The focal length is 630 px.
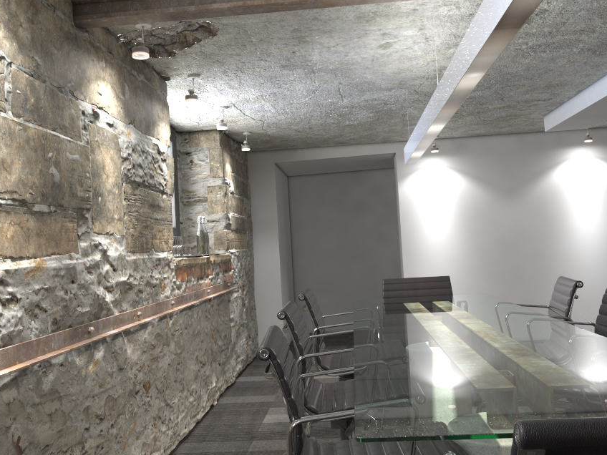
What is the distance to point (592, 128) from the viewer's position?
654 cm

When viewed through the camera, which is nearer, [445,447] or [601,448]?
[601,448]

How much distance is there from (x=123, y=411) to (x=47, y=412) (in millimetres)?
715

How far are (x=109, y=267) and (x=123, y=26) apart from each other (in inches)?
43.5

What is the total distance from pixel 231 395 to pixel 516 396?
11.7ft

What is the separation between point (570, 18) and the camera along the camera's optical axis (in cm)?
314

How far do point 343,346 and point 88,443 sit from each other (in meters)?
4.62

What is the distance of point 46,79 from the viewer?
227 centimetres

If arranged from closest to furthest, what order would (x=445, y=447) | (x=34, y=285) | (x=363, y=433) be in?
(x=363, y=433) < (x=445, y=447) < (x=34, y=285)

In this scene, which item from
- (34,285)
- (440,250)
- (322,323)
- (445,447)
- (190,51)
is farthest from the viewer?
(440,250)

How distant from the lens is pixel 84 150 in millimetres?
2550

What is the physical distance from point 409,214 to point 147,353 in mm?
4012

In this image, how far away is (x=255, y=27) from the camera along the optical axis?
118 inches

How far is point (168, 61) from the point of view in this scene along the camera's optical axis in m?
3.46

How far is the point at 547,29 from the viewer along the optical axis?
3281 mm

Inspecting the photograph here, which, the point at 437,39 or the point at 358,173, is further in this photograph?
the point at 358,173

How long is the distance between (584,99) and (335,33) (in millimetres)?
2513

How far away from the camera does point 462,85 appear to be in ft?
7.27

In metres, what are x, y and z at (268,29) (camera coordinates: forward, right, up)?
(3.04, -0.17, 0.95)

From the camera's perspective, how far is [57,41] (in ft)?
7.79

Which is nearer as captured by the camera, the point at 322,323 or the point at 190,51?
the point at 190,51

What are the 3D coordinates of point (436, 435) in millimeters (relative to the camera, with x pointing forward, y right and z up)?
(1261, 262, -410)

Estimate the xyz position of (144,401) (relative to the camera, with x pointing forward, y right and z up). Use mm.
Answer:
(3093, -774, -846)
